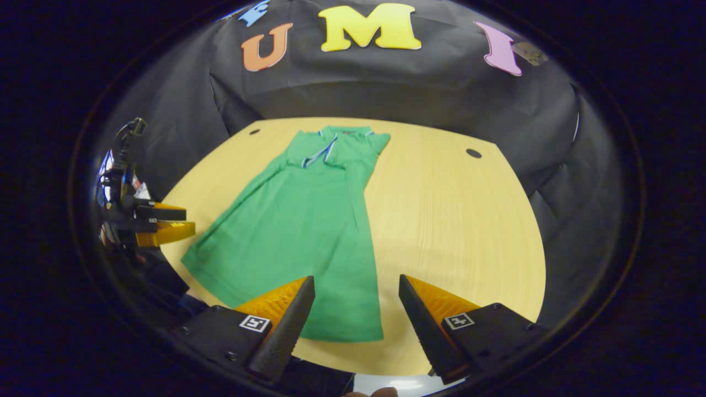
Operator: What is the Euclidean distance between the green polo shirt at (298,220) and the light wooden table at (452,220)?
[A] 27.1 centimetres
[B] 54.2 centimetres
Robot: A
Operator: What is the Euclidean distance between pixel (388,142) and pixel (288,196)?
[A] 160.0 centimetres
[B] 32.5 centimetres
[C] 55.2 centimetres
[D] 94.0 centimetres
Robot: B
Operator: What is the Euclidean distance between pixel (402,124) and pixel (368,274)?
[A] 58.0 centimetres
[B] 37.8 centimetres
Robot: A
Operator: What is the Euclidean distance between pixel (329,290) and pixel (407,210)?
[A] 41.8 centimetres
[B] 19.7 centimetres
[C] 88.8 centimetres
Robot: B
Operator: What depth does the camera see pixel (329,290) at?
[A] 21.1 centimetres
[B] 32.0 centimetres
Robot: A
